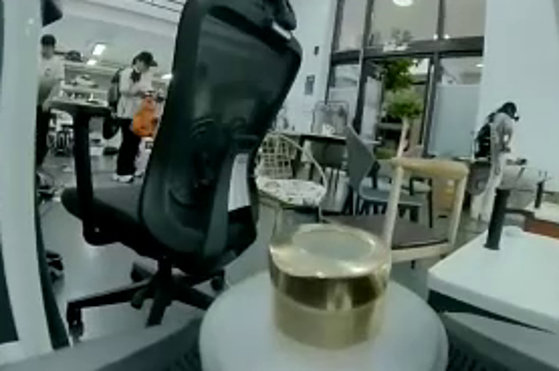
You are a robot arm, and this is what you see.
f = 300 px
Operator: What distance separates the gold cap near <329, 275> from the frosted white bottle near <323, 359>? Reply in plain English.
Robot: About 2.2 centimeters, straight-line.
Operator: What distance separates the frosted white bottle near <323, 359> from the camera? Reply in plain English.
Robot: Roughly 6.3 centimeters.
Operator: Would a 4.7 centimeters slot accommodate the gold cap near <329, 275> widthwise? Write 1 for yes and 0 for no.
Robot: 1
